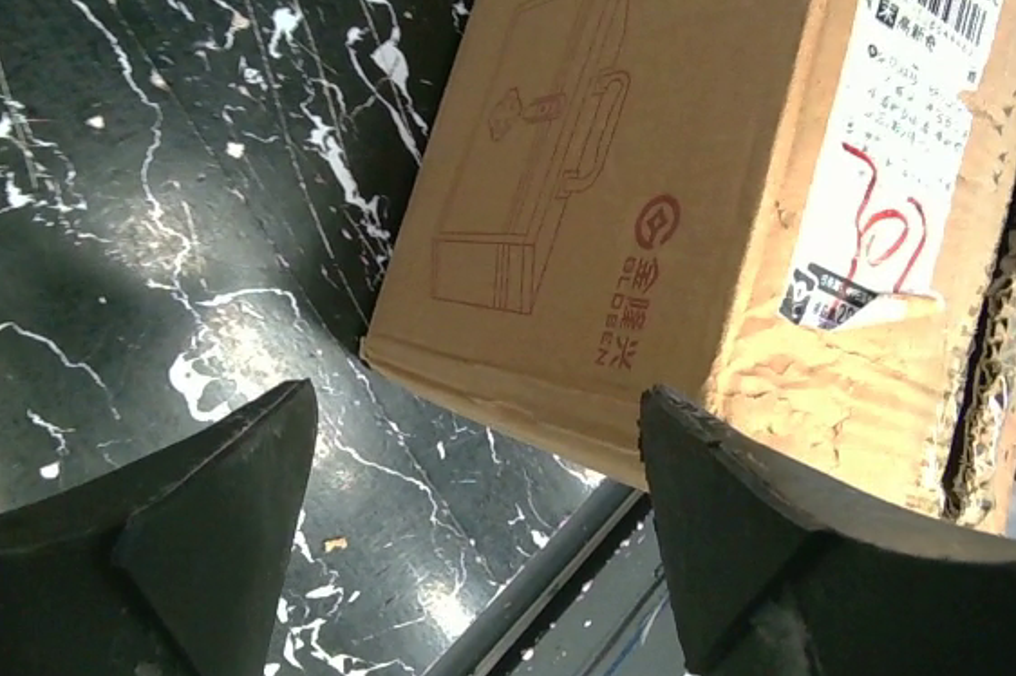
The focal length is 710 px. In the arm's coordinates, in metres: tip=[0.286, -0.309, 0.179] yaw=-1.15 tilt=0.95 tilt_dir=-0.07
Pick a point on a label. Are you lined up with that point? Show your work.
Label: at (868, 246)
Where the gripper would land, going straight down: (250, 329)
Gap right in the picture ~ 0.099 m
Gap up in the picture ~ 0.035 m
Picture right, in the arm's axes = (cos(yaw), sin(yaw)) = (cos(-1.15), sin(-1.15)) = (0.408, -0.913)
Picture up, in the arm's axes = (-sin(yaw), cos(yaw)) = (0.913, 0.408)
Move = gap right * picture right + gap up * picture up = 0.099 * (0.408, -0.913) + 0.035 * (0.913, 0.408) = (0.072, -0.076) m
Target = tip + move = (0.286, -0.309) + (0.072, -0.076) = (0.358, -0.385) m
Distance to move = sqrt(0.072**2 + (-0.076)**2) = 0.105 m
Lined up (within 0.02 m)? 0.105 >= 0.02, so no
